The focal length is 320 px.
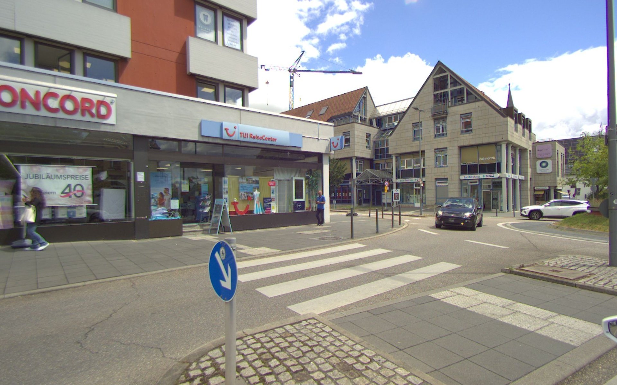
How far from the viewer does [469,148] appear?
34987mm

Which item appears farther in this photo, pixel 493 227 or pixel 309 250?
pixel 493 227

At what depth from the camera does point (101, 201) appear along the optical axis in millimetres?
10826

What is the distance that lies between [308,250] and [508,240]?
6.97 meters

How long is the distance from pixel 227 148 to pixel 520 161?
3890cm

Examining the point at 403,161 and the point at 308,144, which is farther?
the point at 403,161

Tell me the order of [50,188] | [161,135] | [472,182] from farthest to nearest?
[472,182]
[161,135]
[50,188]

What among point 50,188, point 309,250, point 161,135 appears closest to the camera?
point 309,250

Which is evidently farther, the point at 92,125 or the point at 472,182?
the point at 472,182

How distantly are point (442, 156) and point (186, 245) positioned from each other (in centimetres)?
3769

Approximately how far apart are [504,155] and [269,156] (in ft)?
98.4

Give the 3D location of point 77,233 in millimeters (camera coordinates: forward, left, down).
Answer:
(9784, 7221, 1143)

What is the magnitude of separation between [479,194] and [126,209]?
3465 centimetres

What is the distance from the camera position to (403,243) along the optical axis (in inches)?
386

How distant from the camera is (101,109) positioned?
10010mm

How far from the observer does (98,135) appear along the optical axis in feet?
35.7

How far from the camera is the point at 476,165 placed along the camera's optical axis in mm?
34539

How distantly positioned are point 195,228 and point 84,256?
4.87 metres

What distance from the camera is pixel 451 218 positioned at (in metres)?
14.4

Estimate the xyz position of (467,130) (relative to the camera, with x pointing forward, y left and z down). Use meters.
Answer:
(34.56, -17.07, -6.82)

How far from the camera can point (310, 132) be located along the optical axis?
1574 centimetres

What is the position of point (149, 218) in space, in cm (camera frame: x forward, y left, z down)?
(1120, 571, 82)

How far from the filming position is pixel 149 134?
35.9 ft
